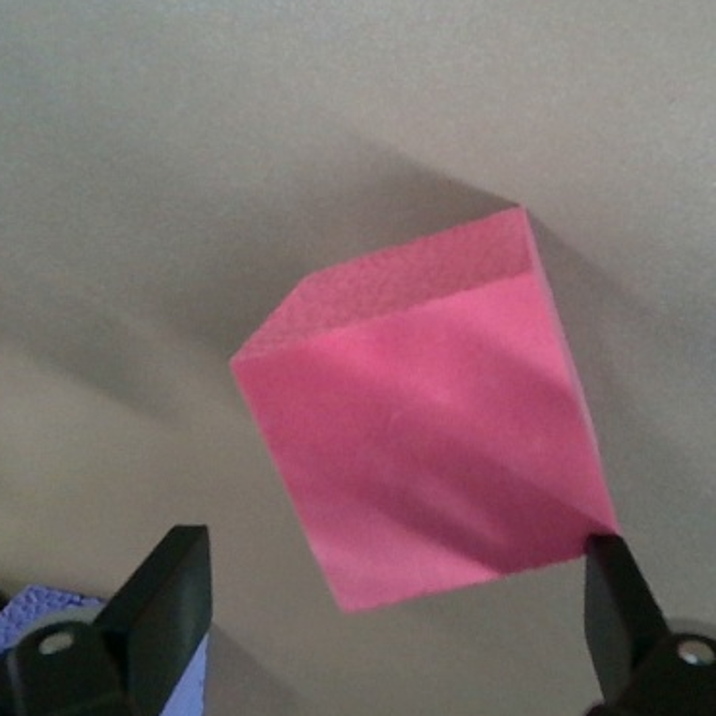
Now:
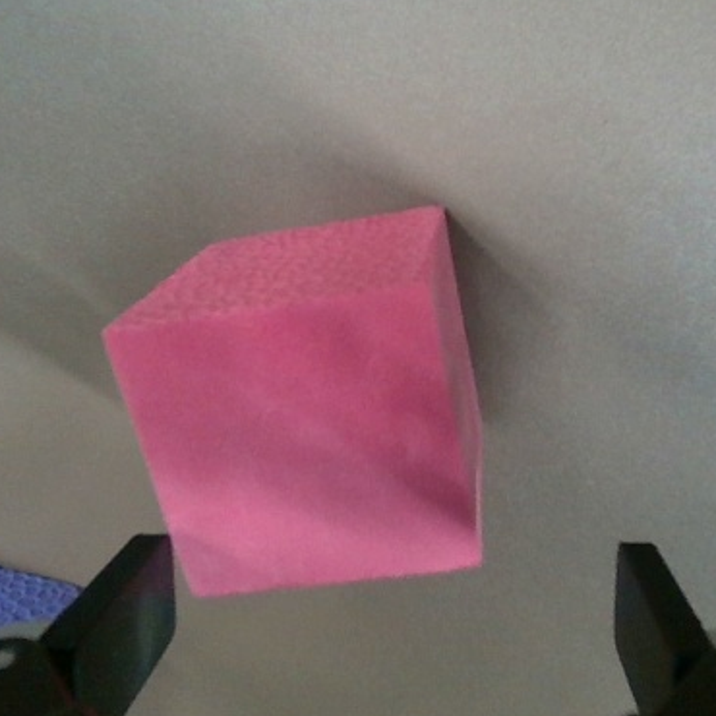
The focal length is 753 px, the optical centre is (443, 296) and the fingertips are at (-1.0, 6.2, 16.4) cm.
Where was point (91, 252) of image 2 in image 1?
[191, 288]
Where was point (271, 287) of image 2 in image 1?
[380, 300]
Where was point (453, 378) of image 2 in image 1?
[564, 364]
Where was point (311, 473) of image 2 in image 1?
[440, 477]
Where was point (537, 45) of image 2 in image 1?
[597, 34]
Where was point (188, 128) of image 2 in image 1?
[269, 157]
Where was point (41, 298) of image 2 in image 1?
[149, 339]
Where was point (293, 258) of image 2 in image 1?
[391, 274]
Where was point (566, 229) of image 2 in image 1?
[644, 211]
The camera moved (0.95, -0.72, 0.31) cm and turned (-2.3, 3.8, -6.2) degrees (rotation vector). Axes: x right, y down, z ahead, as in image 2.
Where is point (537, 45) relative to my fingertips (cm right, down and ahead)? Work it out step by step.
Match in image 1: (597, 34)
Lens distortion: small
Without the rotation = (597, 34) rotated by (2.3, -3.8, 6.2) degrees = (576, 19)
Shift in x = 576 - 537 = 39 px
Pixels from centre = 576 - 443 = 133 px
Depth = (focal length × move right - pixels from centre × move ahead) / shift = (753 × 0.95 - 133 × 0.31) / 39 = (715.35 - 41.23) / 39 = 674.12 / 39 = 17.3 cm
Right of the camera = (x - centre x) × depth / focal length = (537 - 443) × 17.3 / 753 = 2.2 cm
Down from the camera = (y - centre y) × depth / focal length = (45 - 296) × 17.3 / 753 = -5.8 cm
From the fingertips = (right, down, depth) - fingertips = (2.2, -5.8, 17.3) - (-1.0, 6.2, 16.4) = (3.2, -12.0, 0.9) cm
Is that point where the fingertips would close? no
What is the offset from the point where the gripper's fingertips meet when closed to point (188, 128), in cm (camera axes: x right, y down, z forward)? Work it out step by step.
Match in image 1: (269, 157)
Lens distortion: small
Without the rotation = (269, 157) rotated by (2.3, -3.8, 6.2) degrees = (232, 102)
Shift in x = 232 - 188 = 44 px
Pixels from centre = 232 - 443 = -211 px
Depth = (focal length × move right - pixels from centre × move ahead) / shift = (753 × 0.95 - (-211) × 0.31) / 44 = (715.35 - (-65.41)) / 44 = 780.76 / 44 = 17.7 cm
Right of the camera = (x - centre x) × depth / focal length = (188 - 443) × 17.7 / 753 = -6.0 cm
Down from the camera = (y - centre y) × depth / focal length = (128 - 296) × 17.7 / 753 = -3.9 cm
From the fingertips = (right, down, depth) - fingertips = (-6.0, -3.9, 17.7) - (-1.0, 6.2, 16.4) = (-5.0, -10.1, 1.3) cm
Is that point where the fingertips would close? no
